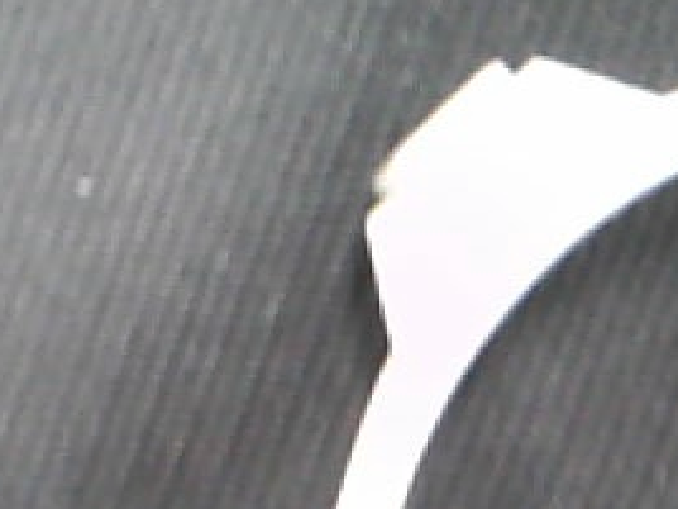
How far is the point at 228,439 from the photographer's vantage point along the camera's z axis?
0.155 metres

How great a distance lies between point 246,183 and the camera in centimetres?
15.6

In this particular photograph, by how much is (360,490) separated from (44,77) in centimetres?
7.1

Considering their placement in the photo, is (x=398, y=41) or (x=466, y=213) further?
(x=398, y=41)

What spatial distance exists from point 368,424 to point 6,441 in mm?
60

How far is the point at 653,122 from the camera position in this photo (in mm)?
117

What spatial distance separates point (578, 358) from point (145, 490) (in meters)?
0.056

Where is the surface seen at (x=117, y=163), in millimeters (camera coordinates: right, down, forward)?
(-27, -11, 157)

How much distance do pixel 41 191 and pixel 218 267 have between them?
0.024 metres

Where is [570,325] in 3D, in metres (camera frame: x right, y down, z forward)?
(0.028, 0.009, 0.151)

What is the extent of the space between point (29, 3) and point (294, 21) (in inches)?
1.31

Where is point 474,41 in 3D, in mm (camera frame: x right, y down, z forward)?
(16, -26, 153)

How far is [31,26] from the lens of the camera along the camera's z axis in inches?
6.26

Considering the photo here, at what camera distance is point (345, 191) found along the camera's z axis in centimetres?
15.4

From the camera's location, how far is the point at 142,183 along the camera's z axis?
0.157 m

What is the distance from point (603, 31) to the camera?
0.151 meters

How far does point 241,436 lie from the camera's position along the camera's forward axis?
0.507 feet

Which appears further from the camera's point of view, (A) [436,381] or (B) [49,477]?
(B) [49,477]

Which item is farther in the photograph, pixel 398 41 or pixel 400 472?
pixel 398 41

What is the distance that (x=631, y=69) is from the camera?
0.494ft
